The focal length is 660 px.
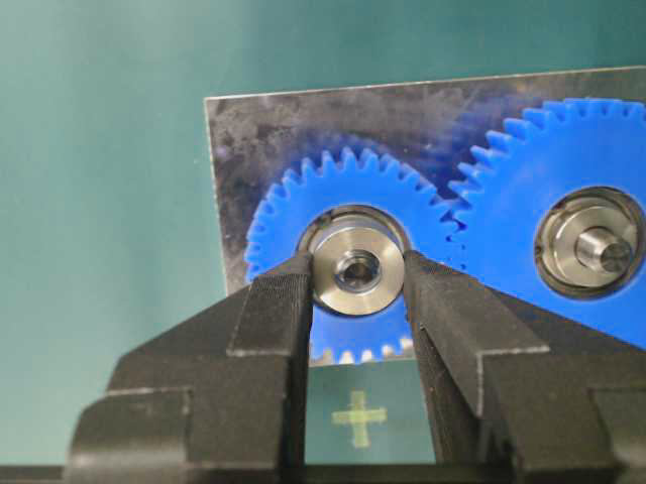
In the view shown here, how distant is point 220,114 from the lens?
21.6cm

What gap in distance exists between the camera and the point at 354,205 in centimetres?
18.6

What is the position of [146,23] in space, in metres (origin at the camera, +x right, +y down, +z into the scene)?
(-0.060, -0.080, 0.230)

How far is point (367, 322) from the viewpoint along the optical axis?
0.195 metres

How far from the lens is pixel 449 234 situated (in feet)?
0.617

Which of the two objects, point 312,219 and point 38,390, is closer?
point 312,219

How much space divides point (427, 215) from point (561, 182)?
0.127ft

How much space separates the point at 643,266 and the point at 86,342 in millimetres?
202

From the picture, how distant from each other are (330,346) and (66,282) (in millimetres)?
118

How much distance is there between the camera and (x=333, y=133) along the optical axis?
0.718 ft

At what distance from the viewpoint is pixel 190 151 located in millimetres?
242

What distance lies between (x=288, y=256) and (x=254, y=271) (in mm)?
11

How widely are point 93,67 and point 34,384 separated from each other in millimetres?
129

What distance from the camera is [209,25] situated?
231 mm

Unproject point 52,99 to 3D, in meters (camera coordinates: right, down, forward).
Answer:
(-0.096, -0.055, 0.236)

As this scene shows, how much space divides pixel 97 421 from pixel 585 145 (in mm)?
154

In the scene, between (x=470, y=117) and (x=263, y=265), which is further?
(x=470, y=117)

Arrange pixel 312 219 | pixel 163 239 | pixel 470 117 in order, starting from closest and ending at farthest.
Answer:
pixel 312 219
pixel 470 117
pixel 163 239

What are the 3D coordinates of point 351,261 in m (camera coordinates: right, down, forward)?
(0.008, 0.003, 0.168)

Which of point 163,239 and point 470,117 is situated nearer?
point 470,117

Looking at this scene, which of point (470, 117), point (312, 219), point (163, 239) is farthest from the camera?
point (163, 239)

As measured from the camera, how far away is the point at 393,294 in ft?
0.551

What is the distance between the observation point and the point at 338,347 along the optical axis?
0.644 feet
